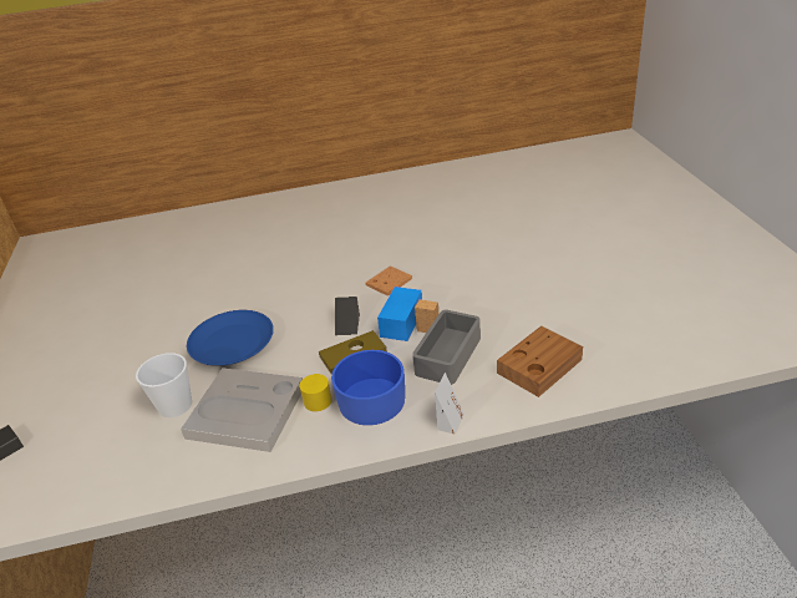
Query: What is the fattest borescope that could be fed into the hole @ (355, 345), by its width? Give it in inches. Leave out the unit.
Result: 1.1
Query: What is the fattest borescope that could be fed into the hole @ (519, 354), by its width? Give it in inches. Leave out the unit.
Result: 0.9
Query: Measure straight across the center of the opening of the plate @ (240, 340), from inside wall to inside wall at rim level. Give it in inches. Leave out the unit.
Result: 5.9
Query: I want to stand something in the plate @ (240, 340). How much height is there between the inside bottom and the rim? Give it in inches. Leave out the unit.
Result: 0.6
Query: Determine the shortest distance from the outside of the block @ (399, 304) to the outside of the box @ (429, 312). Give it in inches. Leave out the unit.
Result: 0.3
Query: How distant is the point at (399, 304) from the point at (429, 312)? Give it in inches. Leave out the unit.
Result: 2.4
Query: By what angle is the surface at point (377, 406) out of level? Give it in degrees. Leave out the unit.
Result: 87
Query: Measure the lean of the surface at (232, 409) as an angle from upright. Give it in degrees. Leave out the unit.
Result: 90
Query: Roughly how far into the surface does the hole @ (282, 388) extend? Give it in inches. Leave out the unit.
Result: 0.4
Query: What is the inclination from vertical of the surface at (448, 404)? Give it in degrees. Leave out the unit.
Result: 19
